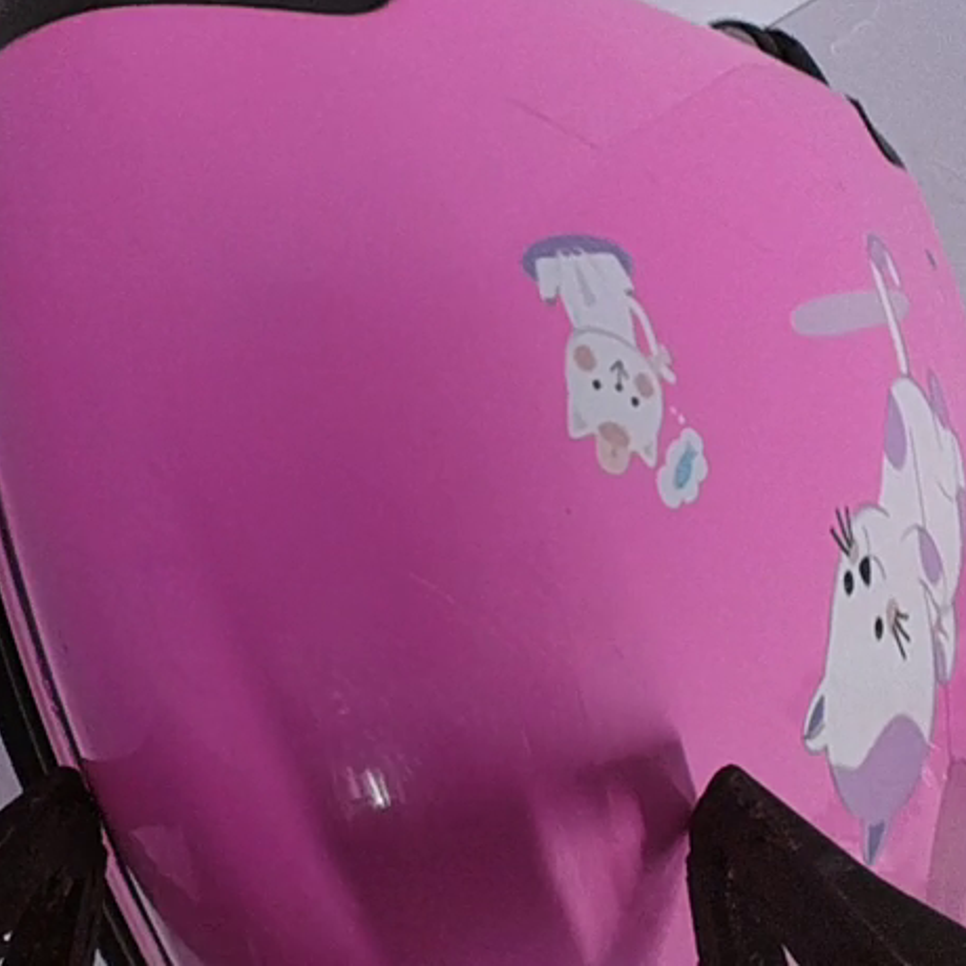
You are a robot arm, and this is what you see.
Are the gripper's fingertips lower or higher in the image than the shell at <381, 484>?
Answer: Lower
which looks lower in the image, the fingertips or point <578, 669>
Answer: The fingertips
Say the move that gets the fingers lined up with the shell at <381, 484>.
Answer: Left: 2 mm, up: 43 mm
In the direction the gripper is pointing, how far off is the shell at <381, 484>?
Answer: About 21 mm
